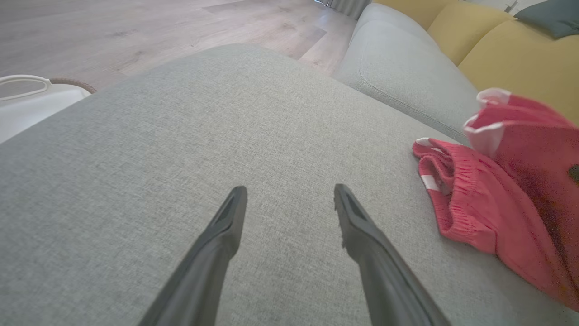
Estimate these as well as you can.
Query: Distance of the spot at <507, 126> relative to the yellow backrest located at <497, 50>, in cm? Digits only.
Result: 128.7
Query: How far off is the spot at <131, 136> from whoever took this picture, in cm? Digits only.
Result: 17.2
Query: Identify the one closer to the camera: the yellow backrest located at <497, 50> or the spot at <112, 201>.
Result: spot at <112, 201>
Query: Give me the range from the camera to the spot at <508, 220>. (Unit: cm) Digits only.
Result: 17.2
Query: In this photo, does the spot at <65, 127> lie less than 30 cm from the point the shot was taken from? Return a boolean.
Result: true
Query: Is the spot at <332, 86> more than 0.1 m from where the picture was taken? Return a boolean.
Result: true
